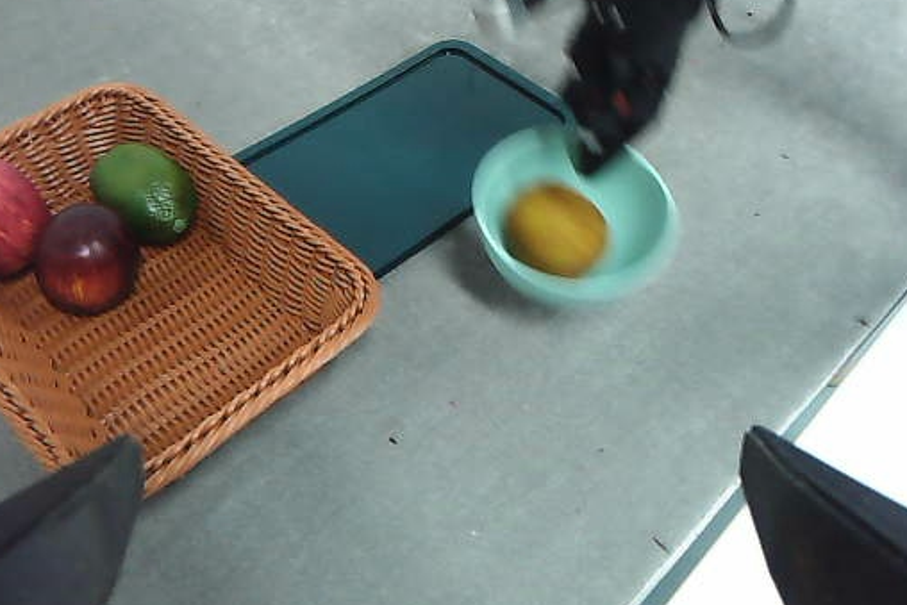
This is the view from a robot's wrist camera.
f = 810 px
how far from the dark purple-red fruit at x=86, y=261 are the gripper tips right now
Roughly is fine.
=> 42 centimetres
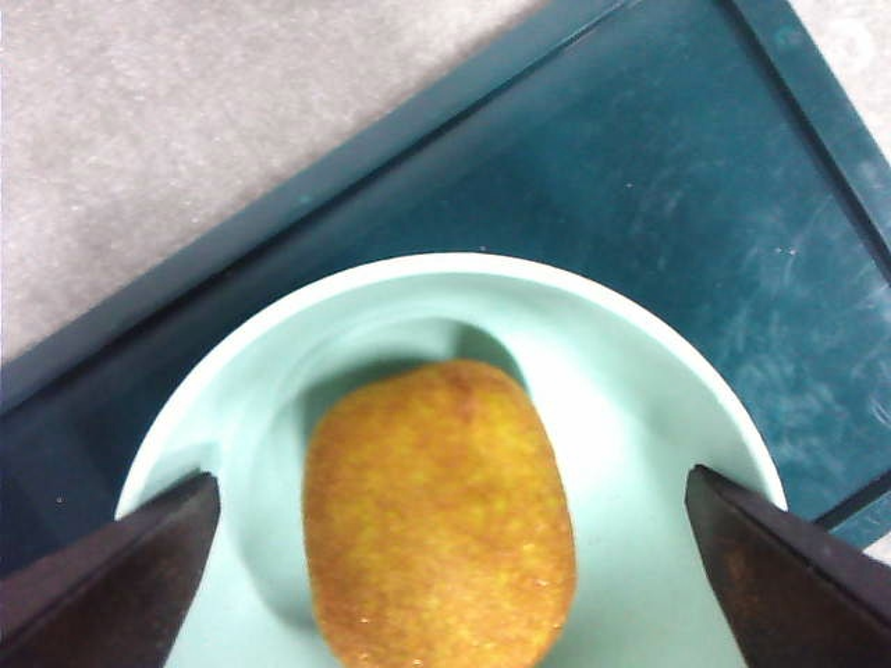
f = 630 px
how far from the tray at x=670, y=181 are the gripper tips right now
Roughly is fine.
=> 10 centimetres
